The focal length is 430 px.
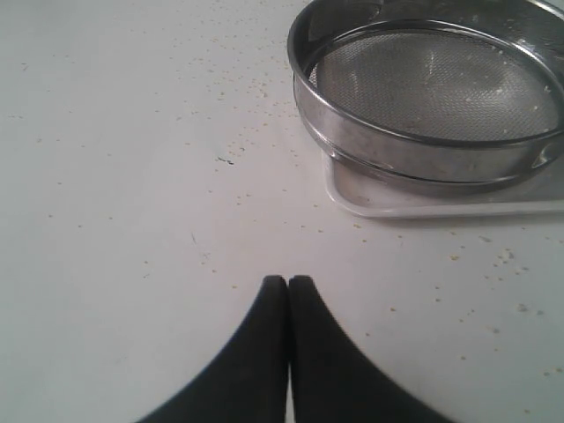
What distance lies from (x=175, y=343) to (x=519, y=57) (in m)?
0.331

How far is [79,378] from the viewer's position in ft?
0.723

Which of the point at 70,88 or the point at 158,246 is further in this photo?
the point at 70,88

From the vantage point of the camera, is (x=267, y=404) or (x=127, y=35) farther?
(x=127, y=35)

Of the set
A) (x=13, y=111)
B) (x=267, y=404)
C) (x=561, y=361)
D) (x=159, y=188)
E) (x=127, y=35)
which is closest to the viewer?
(x=267, y=404)

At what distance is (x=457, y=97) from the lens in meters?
0.330

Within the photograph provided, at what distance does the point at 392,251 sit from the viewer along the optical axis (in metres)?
0.255

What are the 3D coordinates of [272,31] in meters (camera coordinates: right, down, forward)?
(-0.008, -0.160, 0.433)

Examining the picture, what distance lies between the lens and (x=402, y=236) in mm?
262

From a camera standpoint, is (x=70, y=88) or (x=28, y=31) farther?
(x=28, y=31)

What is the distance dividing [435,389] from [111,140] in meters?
0.284

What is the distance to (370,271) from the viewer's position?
0.248 metres

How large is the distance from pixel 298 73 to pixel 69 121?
8.31 inches

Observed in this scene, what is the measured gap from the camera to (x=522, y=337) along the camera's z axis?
0.216 m

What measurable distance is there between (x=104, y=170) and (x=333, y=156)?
16.9 centimetres

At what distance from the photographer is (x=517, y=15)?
0.342 meters

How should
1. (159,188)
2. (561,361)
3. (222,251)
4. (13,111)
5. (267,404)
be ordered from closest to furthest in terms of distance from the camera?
(267,404)
(561,361)
(222,251)
(159,188)
(13,111)

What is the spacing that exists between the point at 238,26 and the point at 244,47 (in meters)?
0.040

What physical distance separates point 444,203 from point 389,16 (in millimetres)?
193

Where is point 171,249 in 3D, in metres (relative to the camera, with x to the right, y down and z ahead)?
(-0.068, 0.036, 0.270)

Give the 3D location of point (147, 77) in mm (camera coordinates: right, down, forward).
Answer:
(-122, -106, 402)

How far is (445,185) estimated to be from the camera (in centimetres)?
26.2

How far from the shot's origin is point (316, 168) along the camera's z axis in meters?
0.306
